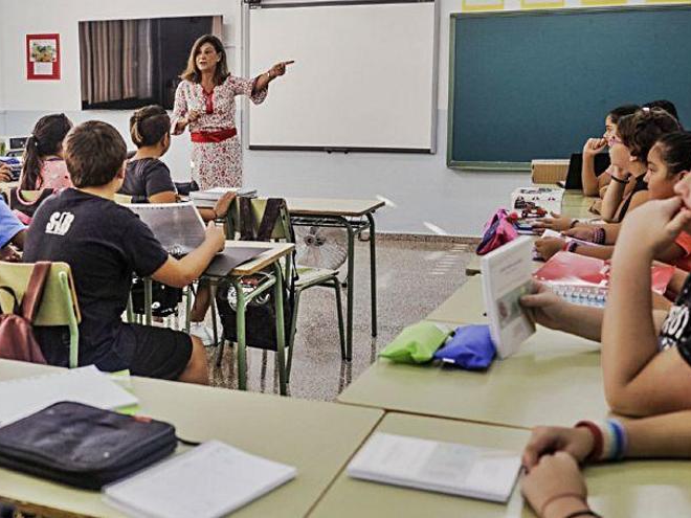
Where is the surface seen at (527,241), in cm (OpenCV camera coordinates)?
(38, -4, 180)

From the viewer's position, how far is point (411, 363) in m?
1.84

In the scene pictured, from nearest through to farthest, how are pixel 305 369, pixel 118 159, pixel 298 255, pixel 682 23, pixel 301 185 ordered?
1. pixel 118 159
2. pixel 305 369
3. pixel 298 255
4. pixel 682 23
5. pixel 301 185

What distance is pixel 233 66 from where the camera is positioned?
315 inches

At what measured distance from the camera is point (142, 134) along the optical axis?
4.03 m

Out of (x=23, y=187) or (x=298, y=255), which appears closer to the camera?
(x=23, y=187)

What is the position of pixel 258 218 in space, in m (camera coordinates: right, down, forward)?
(-0.42, -0.20, 4.16)

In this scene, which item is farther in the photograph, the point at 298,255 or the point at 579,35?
the point at 579,35

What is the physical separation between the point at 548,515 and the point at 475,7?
661cm

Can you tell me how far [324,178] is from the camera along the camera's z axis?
7914mm

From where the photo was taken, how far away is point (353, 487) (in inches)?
50.2

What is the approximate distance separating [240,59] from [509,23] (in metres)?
2.45

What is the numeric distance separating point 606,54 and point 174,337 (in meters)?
5.21

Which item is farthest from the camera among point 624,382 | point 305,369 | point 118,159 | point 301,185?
point 301,185

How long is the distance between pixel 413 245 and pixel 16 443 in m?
6.43

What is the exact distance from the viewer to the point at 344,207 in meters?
4.60

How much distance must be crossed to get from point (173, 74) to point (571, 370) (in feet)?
22.6

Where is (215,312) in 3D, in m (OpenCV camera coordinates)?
(-0.69, 0.28, 4.63)

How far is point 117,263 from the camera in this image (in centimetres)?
267

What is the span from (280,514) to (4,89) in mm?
8670

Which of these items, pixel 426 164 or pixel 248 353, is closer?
pixel 248 353

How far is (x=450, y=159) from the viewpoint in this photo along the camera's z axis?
7.55 m

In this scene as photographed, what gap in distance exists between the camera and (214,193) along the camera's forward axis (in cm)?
433
